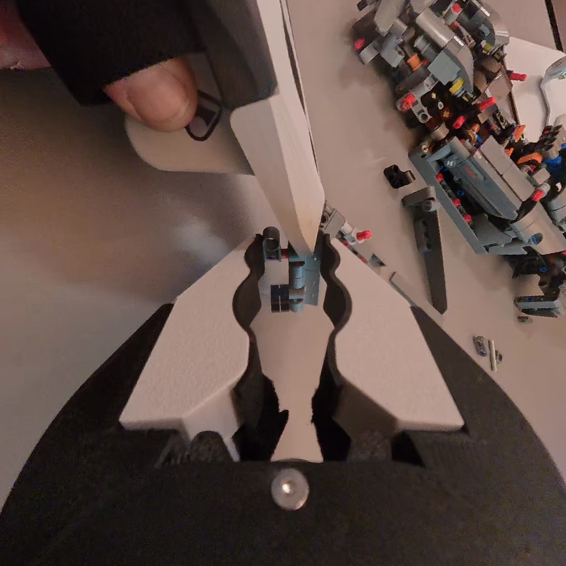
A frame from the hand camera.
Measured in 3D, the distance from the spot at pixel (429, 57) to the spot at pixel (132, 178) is 19.4 cm.
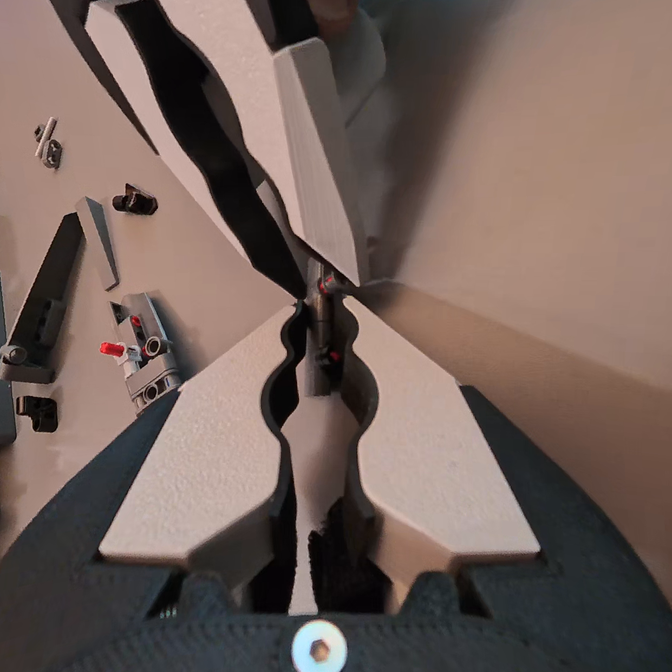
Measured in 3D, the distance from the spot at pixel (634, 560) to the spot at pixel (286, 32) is 11.3 cm.
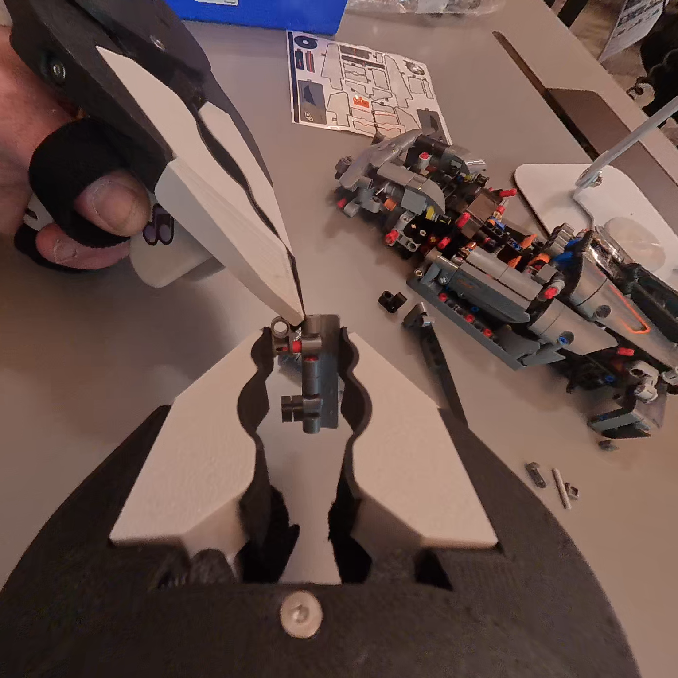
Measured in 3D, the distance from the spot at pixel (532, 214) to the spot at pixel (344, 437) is 29.6 cm.
